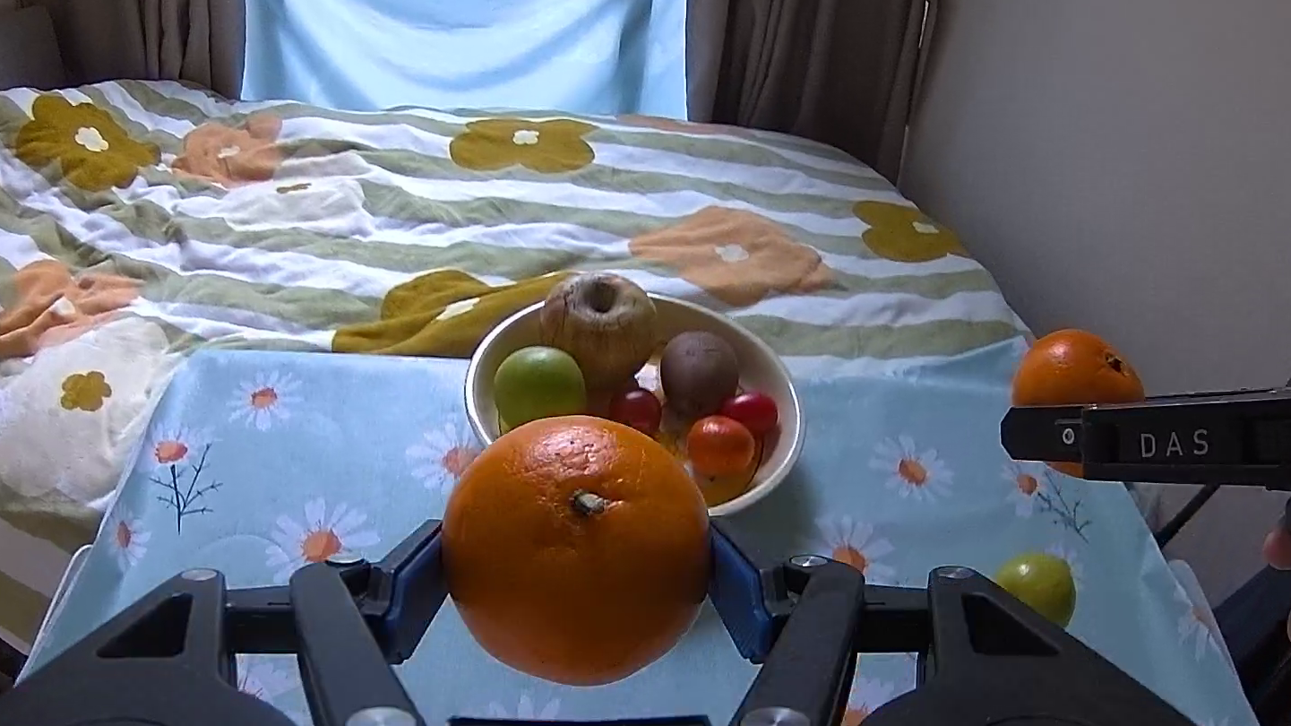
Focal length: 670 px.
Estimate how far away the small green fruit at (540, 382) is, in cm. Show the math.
True span ≈ 5.0 cm
Edge pixels: (494, 393), (581, 374)
Apparent span = √((581 − 494)² + (393 − 374)²) = 89 px
Depth = focal length × true span / apparent span = 670 × 5.0 / 89 = 37.6 cm
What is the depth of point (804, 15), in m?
1.313
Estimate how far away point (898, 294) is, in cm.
86.5
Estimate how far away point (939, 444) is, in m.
0.417
